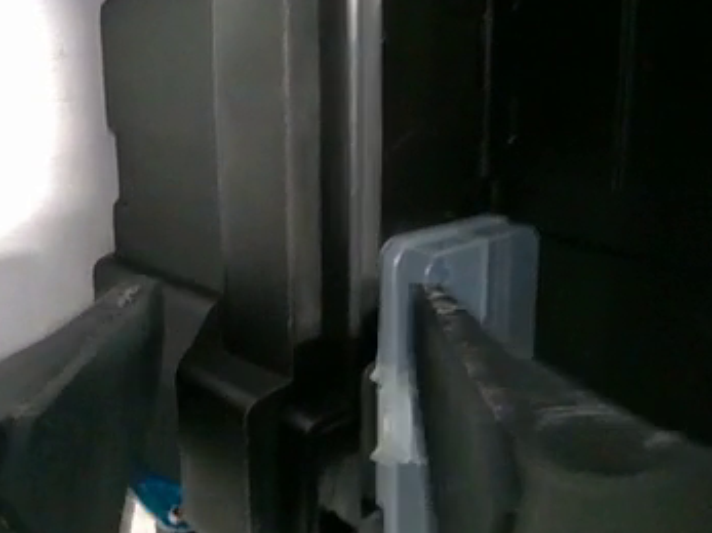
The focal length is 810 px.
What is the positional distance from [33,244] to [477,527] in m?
0.142

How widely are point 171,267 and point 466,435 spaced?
0.288 feet

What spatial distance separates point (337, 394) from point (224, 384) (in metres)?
0.017

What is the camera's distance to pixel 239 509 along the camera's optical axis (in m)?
0.123

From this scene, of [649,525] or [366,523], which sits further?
[366,523]

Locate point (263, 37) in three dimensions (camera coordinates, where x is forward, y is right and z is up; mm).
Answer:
(106, -12, 31)

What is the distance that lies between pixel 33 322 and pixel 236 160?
4.31 inches

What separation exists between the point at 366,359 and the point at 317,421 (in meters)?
0.012

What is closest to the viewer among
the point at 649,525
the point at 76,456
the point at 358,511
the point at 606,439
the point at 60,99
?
the point at 649,525

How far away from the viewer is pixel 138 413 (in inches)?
5.29

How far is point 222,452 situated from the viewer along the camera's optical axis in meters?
0.124

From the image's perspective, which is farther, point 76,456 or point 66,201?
point 66,201

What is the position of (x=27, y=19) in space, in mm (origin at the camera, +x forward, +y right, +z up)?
(181, -77, 58)

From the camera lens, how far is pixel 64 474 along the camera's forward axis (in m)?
0.097

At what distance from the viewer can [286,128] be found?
0.352ft

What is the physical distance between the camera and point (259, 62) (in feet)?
0.353

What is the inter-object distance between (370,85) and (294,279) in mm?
30

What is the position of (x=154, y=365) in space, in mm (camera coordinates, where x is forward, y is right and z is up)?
(147, -37, -18)

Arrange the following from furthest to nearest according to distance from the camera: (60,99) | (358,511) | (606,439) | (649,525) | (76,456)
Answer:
1. (60,99)
2. (358,511)
3. (76,456)
4. (606,439)
5. (649,525)

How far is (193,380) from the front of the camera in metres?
0.126

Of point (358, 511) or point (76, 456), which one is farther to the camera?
point (358, 511)

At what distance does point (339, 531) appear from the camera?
0.132m

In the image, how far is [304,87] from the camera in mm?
108
